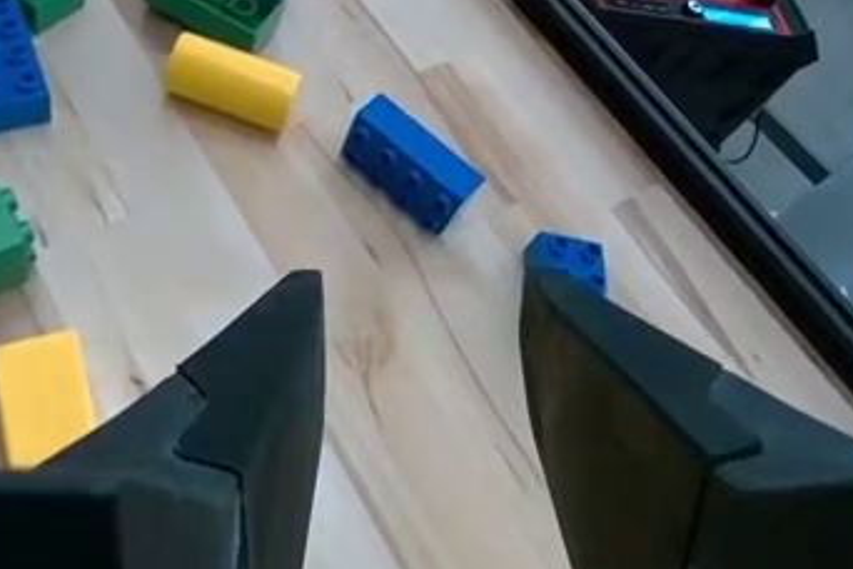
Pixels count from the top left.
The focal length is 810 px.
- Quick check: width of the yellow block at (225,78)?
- The yellow block at (225,78): about 29 millimeters.
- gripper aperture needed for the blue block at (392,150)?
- Just about 35 millimeters.
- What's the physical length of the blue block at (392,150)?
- Around 62 millimeters, longest side.
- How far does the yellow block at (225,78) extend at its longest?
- around 60 millimeters
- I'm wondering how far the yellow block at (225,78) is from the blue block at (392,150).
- I get 84 millimeters.
